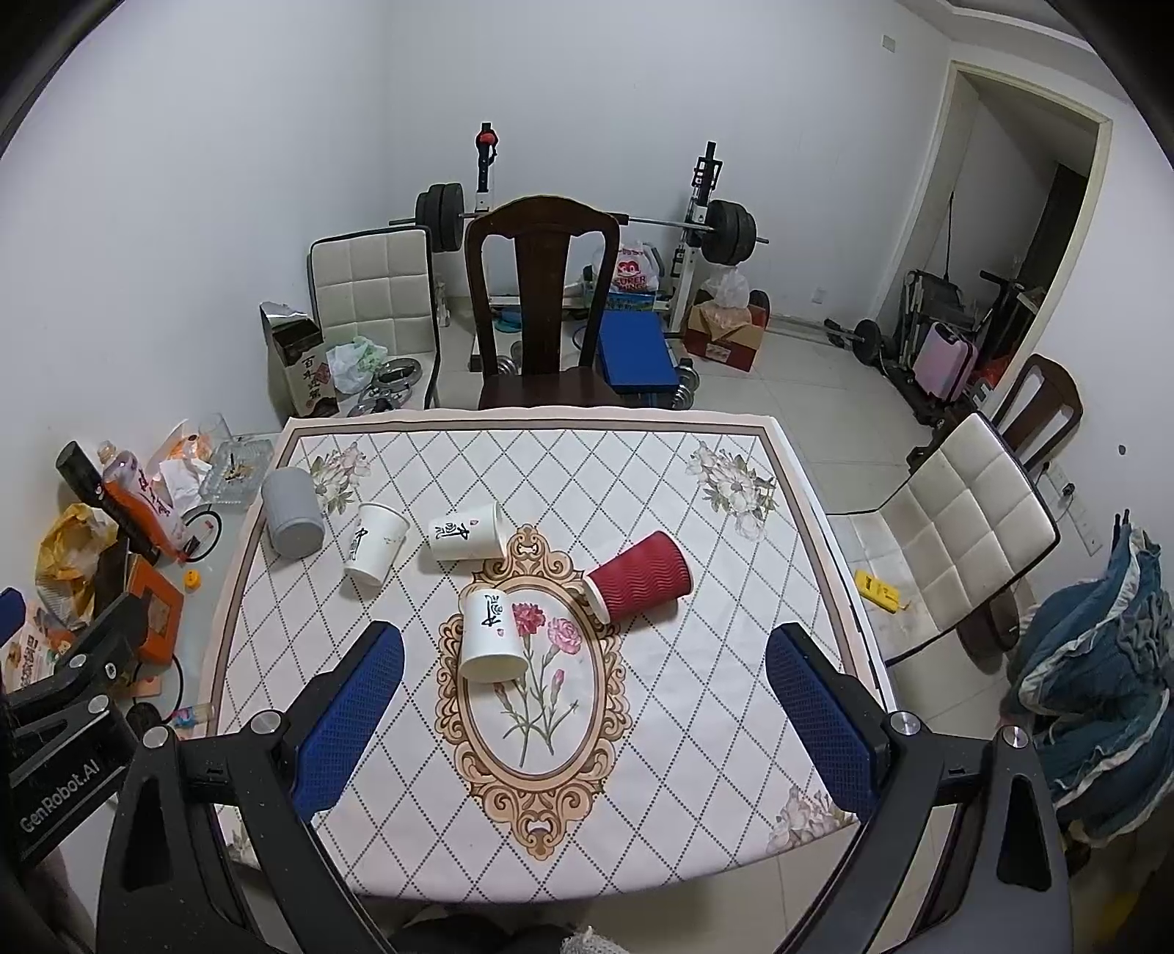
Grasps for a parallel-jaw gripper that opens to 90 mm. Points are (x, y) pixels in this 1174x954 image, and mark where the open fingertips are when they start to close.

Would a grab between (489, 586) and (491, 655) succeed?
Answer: No

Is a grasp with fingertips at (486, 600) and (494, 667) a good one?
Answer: No

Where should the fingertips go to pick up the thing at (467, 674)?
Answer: [[453, 637], [526, 628]]

